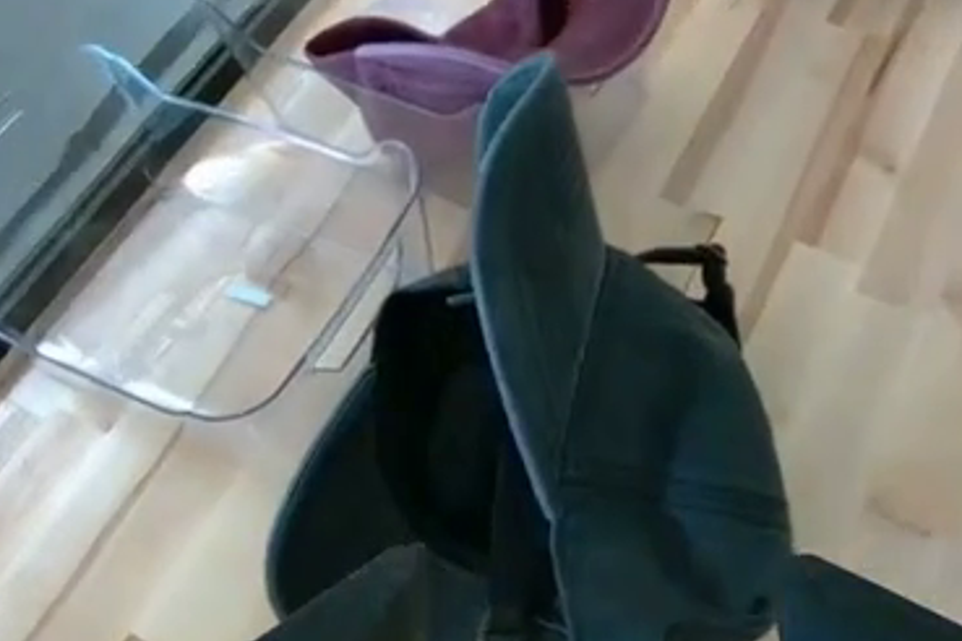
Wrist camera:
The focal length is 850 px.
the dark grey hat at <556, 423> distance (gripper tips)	18.2 centimetres
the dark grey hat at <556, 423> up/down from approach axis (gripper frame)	down 3.8 centimetres
